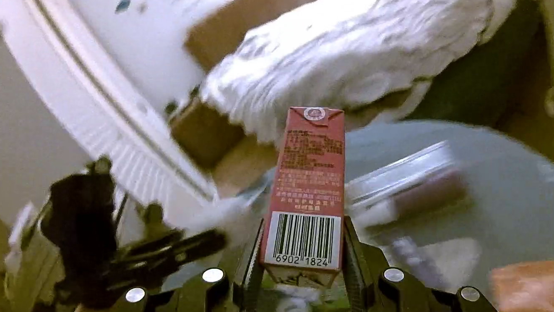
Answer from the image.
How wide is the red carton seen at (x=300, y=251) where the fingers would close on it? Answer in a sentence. I'd put it at 31 mm.
